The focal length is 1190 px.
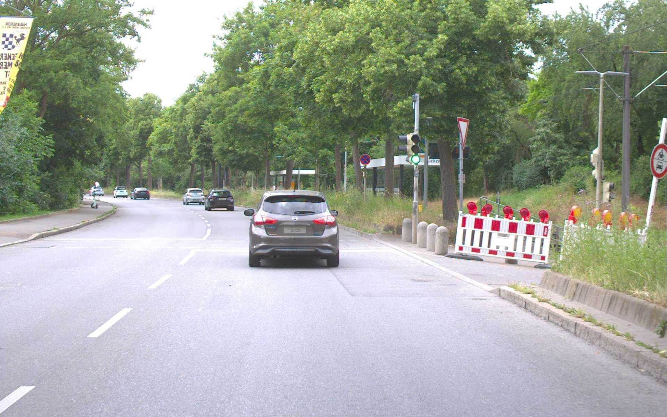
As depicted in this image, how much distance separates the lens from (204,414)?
27.0 ft

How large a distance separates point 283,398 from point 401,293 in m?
8.64

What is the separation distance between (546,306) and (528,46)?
25.0 meters

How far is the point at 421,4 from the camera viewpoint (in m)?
35.0

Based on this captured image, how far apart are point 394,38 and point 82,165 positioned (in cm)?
3797

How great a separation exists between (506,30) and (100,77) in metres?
36.9

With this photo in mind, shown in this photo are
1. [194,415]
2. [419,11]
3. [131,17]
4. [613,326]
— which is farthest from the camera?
[131,17]

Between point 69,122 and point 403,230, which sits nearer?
point 403,230

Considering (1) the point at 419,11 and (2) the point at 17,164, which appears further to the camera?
(2) the point at 17,164

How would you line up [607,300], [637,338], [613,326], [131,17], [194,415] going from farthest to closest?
[131,17] → [607,300] → [613,326] → [637,338] → [194,415]

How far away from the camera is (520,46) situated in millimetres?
36812

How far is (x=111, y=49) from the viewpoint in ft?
202

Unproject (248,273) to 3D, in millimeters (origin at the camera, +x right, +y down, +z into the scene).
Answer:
(-1471, 1221, 21055)

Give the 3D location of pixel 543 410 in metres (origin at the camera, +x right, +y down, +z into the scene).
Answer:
(1.50, 1.46, 8.45)

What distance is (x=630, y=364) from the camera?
416 inches

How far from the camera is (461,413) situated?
8.24 metres

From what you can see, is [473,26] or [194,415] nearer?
[194,415]

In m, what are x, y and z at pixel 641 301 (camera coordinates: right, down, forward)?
(3.22, 1.00, 12.35)

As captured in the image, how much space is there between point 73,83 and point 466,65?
101 ft

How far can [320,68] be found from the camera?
140 ft

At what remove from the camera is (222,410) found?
830 cm

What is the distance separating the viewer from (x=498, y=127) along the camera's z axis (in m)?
34.8

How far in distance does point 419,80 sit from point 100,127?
3422cm
